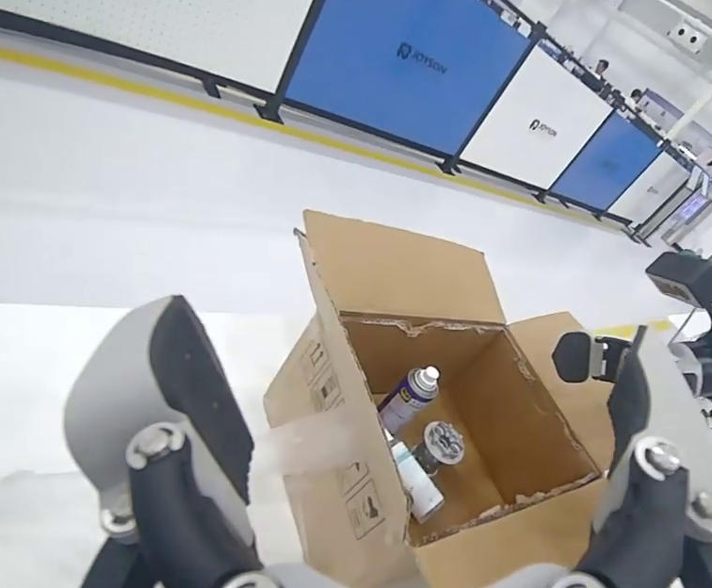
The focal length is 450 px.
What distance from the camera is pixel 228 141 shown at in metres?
2.152

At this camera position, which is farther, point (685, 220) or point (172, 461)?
point (685, 220)

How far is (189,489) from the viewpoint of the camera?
75 mm

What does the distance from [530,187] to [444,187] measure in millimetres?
1207

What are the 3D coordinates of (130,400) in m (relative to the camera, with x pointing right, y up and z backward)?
(-0.040, -0.019, -0.083)

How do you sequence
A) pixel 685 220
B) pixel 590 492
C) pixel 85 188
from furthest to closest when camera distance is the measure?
pixel 685 220 > pixel 85 188 > pixel 590 492

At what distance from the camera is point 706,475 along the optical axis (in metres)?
0.073

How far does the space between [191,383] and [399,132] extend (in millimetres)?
3042

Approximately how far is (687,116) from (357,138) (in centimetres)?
462.1

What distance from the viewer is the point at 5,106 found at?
63.69 inches

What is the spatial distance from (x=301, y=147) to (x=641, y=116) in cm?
315.1

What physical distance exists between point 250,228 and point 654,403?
5.865 feet

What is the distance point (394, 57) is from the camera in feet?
8.322

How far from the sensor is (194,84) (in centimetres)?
235.6

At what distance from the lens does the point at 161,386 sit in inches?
3.37

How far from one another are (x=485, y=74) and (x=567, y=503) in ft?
9.786

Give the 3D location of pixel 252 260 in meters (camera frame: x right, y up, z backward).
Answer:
(-0.363, 0.119, -1.671)

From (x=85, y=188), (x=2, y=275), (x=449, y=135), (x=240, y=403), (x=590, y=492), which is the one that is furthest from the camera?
(x=449, y=135)

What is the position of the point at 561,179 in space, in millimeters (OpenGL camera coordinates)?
(1872, 1050, -3928)

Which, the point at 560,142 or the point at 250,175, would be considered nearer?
the point at 250,175

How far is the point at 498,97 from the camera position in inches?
118.83

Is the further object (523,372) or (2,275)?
(2,275)

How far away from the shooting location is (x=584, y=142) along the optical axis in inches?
145.42
